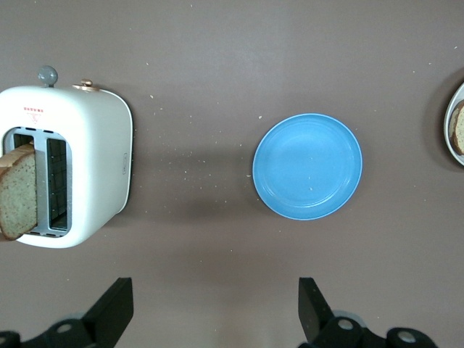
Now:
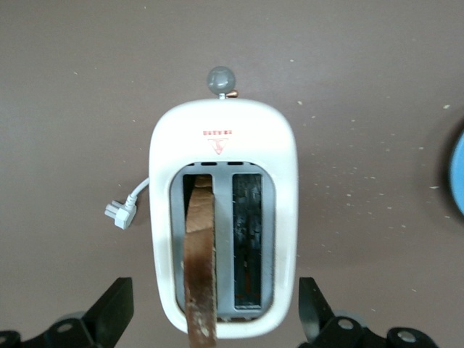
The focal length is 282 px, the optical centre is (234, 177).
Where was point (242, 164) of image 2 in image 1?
[53, 132]
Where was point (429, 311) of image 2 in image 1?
[241, 267]
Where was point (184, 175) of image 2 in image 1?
[14, 134]
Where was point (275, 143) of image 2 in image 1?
[72, 123]
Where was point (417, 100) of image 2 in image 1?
[239, 108]
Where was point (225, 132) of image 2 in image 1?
[38, 110]
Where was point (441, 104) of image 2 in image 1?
[257, 114]
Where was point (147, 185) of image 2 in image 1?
hidden
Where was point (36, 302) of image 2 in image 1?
out of view
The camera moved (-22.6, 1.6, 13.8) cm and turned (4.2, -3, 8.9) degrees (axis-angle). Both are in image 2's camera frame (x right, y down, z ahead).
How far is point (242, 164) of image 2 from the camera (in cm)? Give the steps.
In image 1: (53, 132)
Lens distortion: small
Corrected for the turn = (53, 132) rotated by (-4.2, 3, -8.9) degrees = (71, 180)
Shift in x = 71 − 242 = -171 px
Pixels from centre = 71 − 234 = -163 px
Depth = (focal length × move right − pixels from centre × move ahead) ÷ shift = (282 × (-22.6) − (-163) × 13.8) ÷ (-171) = (-6373.2 − (-2249.4)) ÷ (-171) = -4123.8 ÷ (-171) = 24.1 cm
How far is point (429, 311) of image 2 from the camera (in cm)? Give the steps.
In image 1: (241, 267)
Lens distortion: small
Corrected for the turn = (241, 267) rotated by (-4.2, 3, -8.9) degrees = (272, 287)
Shift in x = 272 − 429 = -157 px
Pixels from centre = 272 − 234 = 38 px
Depth = (focal length × move right − pixels from centre × move ahead) ÷ shift = (282 × (-22.6) − 38 × 13.8) ÷ (-157) = (-6373.2 − 524.4) ÷ (-157) = -6897.6 ÷ (-157) = 43.9 cm
